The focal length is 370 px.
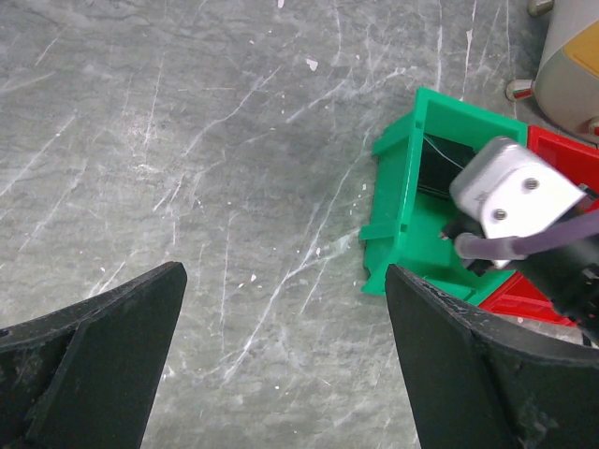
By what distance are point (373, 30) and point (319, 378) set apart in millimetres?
365

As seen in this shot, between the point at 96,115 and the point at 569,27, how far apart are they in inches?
17.25

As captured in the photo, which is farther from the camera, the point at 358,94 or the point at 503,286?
the point at 358,94

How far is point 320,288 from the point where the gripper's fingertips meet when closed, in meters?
0.208

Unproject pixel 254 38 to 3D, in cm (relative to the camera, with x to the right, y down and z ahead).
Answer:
(-4.4, -18.5, 35.7)

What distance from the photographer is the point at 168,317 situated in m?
0.131

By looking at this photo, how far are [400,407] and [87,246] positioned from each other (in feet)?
1.073

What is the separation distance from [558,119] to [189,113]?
40.8 cm

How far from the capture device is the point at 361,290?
13.43 inches

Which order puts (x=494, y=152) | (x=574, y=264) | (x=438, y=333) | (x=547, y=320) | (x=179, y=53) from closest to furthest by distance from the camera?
(x=438, y=333)
(x=494, y=152)
(x=574, y=264)
(x=179, y=53)
(x=547, y=320)

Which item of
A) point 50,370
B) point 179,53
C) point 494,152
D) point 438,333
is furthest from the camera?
point 179,53

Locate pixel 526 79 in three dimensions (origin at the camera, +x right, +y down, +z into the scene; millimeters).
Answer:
(262, -169, 417)

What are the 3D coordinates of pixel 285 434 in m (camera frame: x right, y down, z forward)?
(-0.012, 0.189, 0.331)

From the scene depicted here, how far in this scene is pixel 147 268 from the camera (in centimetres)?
31.3

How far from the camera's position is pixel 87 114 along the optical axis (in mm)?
311

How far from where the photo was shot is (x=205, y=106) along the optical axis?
1.110 ft

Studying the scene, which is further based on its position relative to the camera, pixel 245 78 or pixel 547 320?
pixel 547 320

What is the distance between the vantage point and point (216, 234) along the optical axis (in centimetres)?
33.1

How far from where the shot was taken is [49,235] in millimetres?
295

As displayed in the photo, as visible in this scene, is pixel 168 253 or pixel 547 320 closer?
pixel 168 253

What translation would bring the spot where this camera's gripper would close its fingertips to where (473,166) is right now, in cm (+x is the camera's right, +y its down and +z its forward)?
(9.0, -5.1, 4.2)

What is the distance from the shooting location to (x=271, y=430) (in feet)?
1.076

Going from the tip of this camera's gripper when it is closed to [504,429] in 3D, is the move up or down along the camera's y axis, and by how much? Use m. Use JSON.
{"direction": "down", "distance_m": 0.019}

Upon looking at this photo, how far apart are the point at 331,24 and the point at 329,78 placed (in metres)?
0.060

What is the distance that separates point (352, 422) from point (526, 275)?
0.212 m

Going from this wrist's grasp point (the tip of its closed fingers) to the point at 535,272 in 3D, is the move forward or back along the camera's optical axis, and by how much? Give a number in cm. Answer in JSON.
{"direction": "forward", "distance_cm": 8.7}

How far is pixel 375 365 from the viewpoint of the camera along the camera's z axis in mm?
360
